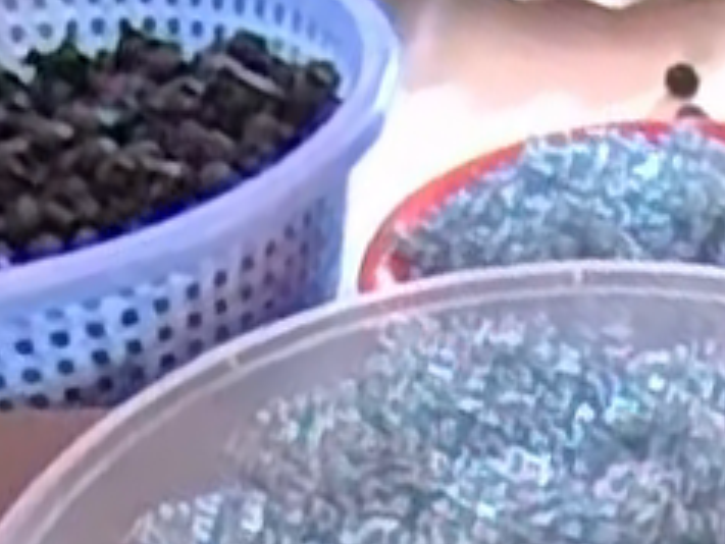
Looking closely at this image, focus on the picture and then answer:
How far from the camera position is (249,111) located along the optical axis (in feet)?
2.473

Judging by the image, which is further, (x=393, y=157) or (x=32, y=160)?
(x=393, y=157)

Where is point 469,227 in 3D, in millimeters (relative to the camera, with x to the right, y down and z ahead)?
(39, -16, 758)

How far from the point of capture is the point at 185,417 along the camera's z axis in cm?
50.1

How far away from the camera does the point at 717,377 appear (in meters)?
0.470

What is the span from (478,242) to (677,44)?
0.943ft

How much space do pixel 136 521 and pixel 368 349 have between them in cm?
7.1

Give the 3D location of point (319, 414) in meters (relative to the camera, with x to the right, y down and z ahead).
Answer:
(-0.010, 0.033, 0.495)

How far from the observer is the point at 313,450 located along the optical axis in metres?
0.484

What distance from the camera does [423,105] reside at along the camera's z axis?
994mm

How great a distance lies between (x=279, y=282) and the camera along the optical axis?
707mm

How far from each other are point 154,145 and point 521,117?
277 mm

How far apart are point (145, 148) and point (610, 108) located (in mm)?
308

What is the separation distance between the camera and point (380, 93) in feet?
2.509

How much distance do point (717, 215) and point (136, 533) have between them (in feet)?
1.054

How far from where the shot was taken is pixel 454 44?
1001 millimetres

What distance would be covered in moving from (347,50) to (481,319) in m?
0.298

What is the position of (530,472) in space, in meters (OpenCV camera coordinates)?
(0.037, 0.044, 0.458)

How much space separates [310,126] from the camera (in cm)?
76.1
